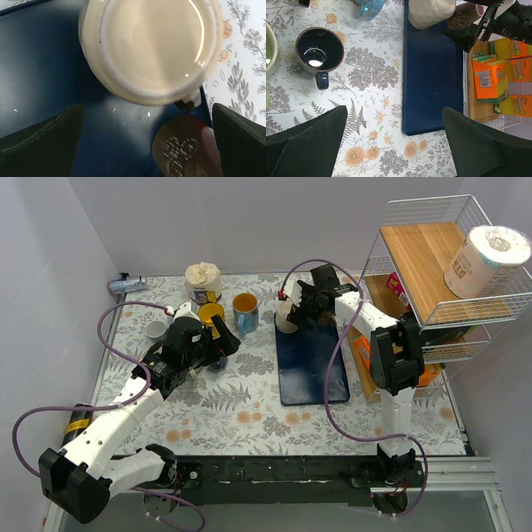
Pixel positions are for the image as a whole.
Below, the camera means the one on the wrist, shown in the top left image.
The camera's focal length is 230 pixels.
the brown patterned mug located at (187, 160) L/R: right
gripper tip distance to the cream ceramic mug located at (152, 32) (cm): 5.1
